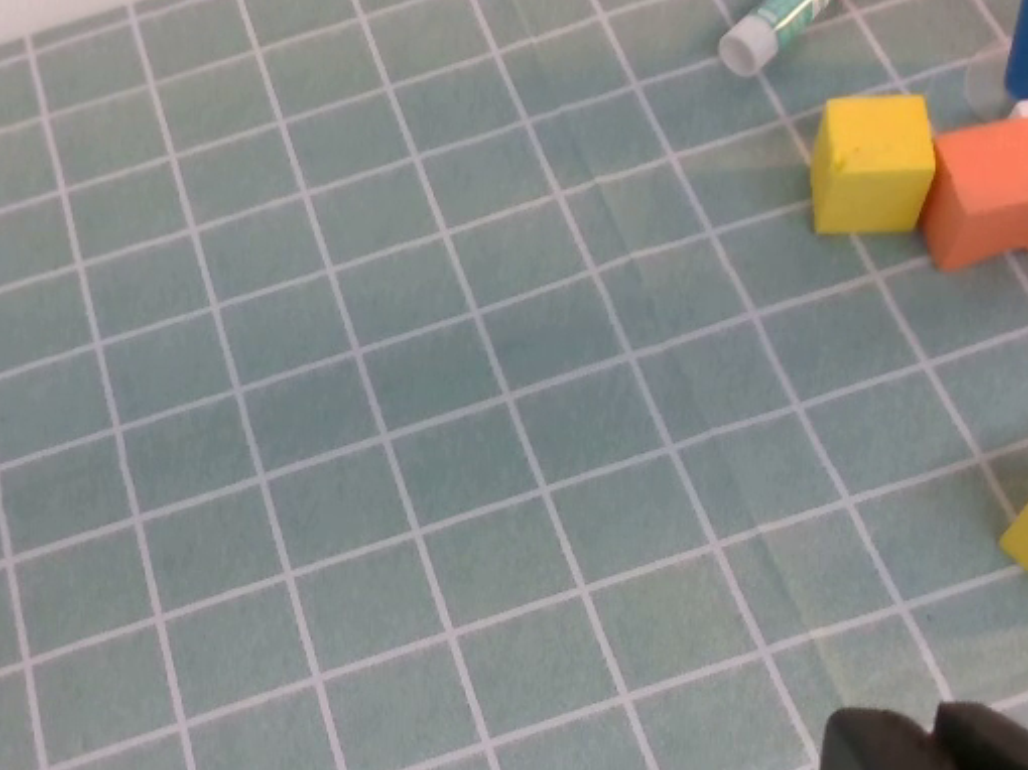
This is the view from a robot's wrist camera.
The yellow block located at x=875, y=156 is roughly 1.7 inches across.
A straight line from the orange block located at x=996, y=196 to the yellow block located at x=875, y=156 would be 1.7 inches long.
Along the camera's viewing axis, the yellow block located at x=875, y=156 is 17.4 inches out.
